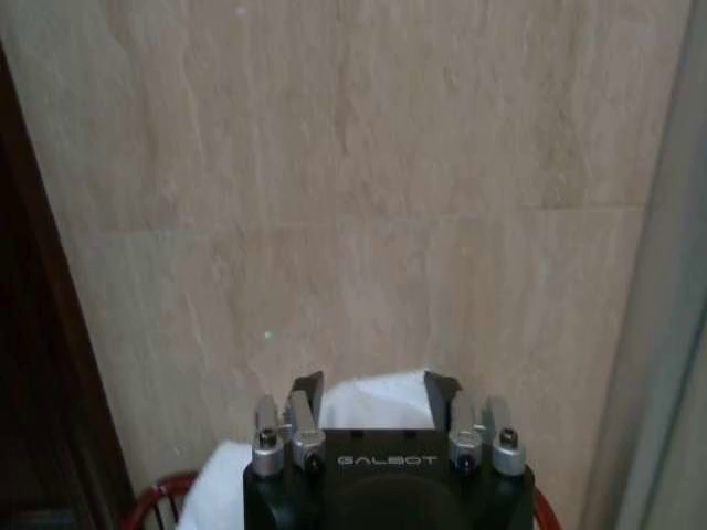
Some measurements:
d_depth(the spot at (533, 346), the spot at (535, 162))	0.048 meters
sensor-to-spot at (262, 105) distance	0.274 meters
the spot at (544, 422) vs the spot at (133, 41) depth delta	0.096 meters
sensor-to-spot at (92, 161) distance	0.287 meters
